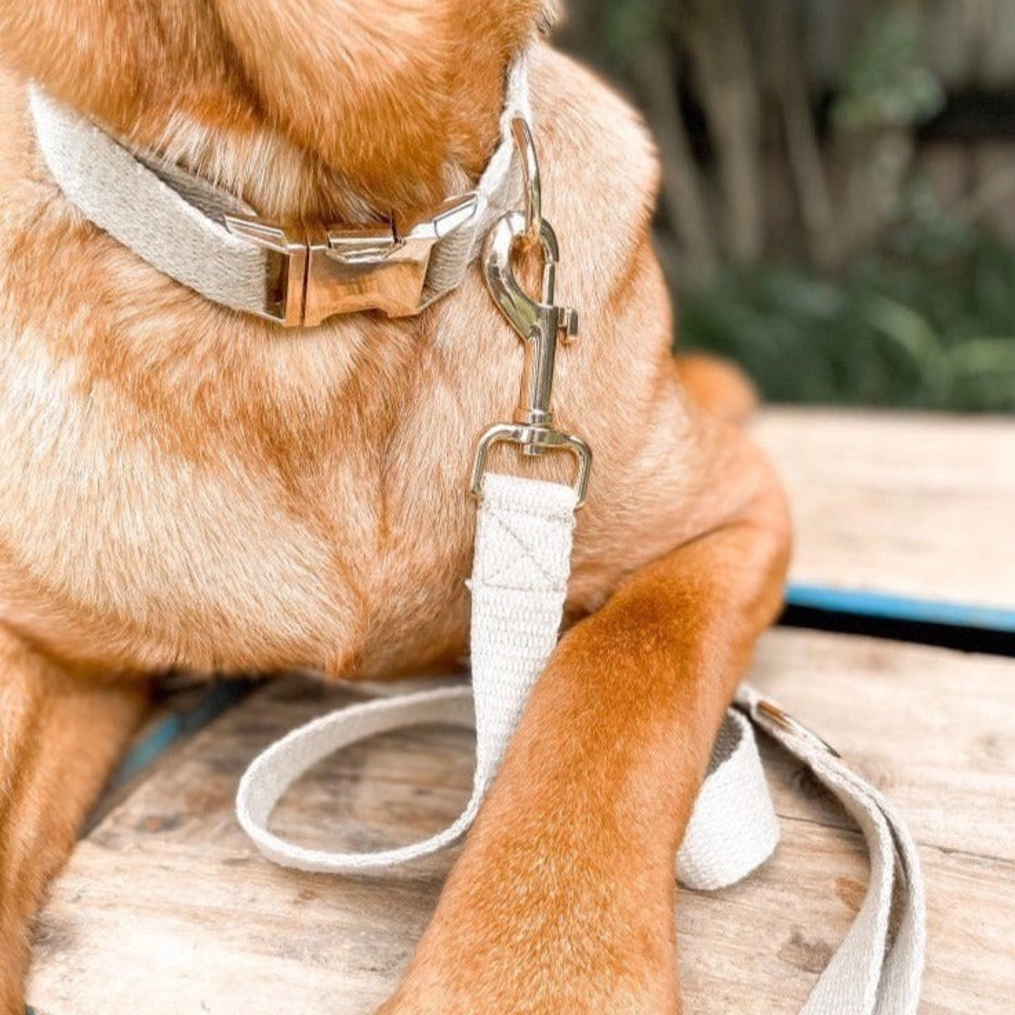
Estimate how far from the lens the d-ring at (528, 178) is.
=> 14.6 in or so.
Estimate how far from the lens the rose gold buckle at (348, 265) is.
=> 14.2 in or so.
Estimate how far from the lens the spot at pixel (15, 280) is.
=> 14.7 in or so.
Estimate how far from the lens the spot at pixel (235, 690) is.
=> 19.7 in or so.
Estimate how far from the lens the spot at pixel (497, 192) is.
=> 14.8 in or so.
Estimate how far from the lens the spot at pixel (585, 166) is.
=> 16.3 in or so.
